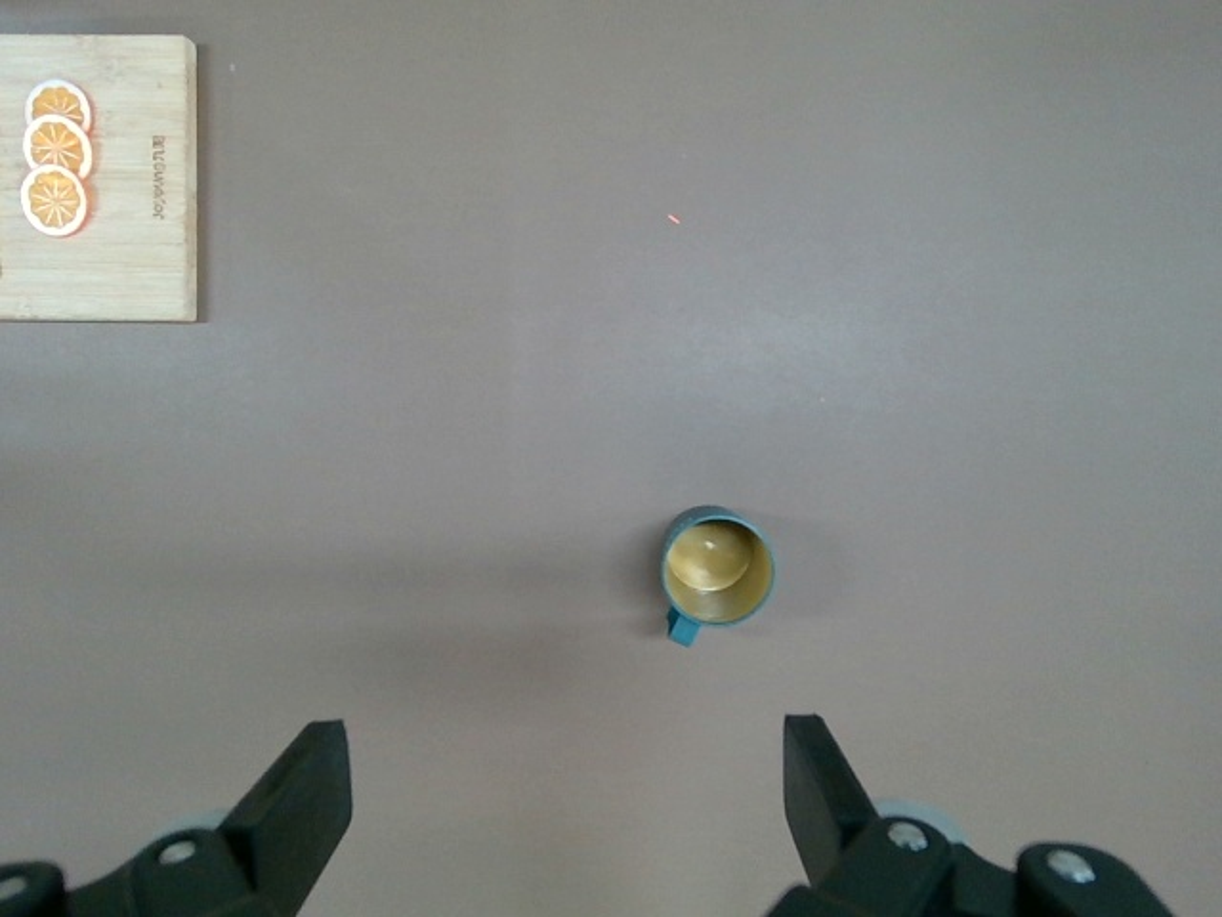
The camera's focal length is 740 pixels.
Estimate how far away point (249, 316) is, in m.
0.637
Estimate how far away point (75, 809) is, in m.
0.663
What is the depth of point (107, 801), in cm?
66.1
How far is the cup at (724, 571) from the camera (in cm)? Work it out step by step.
Physical span ≈ 9.3 cm
Edges: (661, 580), (775, 564)
Span in the image = sqrt((775 - 661)^2 + (580 - 564)^2) = 115 px
Distance from the camera = focal length * physical span / span in the image = 740 * 9.3 / 115 = 59.8 cm
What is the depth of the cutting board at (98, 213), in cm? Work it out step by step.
Physical span ≈ 23.6 cm
Edges: (98, 37), (98, 319)
Span in the image = 319 - 37 = 282 px
Distance from the camera = focal length * physical span / span in the image = 740 * 23.6 / 282 = 61.9 cm
